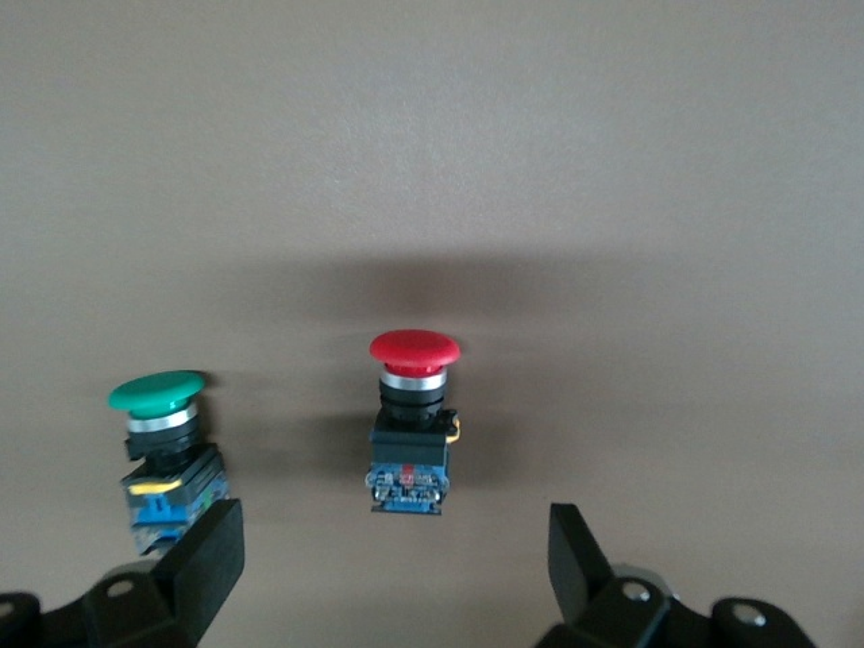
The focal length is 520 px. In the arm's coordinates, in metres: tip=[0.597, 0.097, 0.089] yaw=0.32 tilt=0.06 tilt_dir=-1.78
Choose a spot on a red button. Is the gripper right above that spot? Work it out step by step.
Red button: at (416, 412)
Where the gripper would land: (413, 439)
Offset right in the picture ≈ 0.001 m
Offset up in the picture ≈ 0.012 m
Picture right, in the arm's axes = (cos(yaw), sin(yaw)) = (cos(0.32), sin(0.32)) = (0.949, 0.315)
Picture up, in the arm's axes = (-sin(yaw), cos(yaw)) = (-0.315, 0.949)
Move = offset right × picture right + offset up × picture up = 0.001 × (0.949, 0.315) + 0.012 × (-0.315, 0.949) = (-0.003, 0.012) m
Goal = tip + move = (0.597, 0.097) + (-0.003, 0.012) = (0.594, 0.109) m
Length of the move = √((-0.003)² + 0.012²) = 0.012 m
Lined up (within 0.02 m)? 0.012 < 0.02, so yes
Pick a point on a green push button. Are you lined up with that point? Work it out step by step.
Green push button: at (162, 446)
Where the gripper would land: (413, 439)
Offset right in the picture ≈ -0.110 m
Offset up in the picture ≈ -0.002 m
Picture right, in the arm's axes = (cos(yaw), sin(yaw)) = (cos(0.32), sin(0.32)) = (0.949, 0.315)
Picture up, in the arm's axes = (-sin(yaw), cos(yaw)) = (-0.315, 0.949)
Move = offset right × picture right + offset up × picture up = -0.110 × (0.949, 0.315) + (-0.002) × (-0.315, 0.949) = (-0.104, -0.037) m
Goal = tip + move = (0.597, 0.097) + (-0.104, -0.037) = (0.493, 0.060) m
Length of the move = √((-0.104)² + (-0.037)²) = 0.110 m
Lined up (within 0.02 m)? 0.110 ≥ 0.02, so no
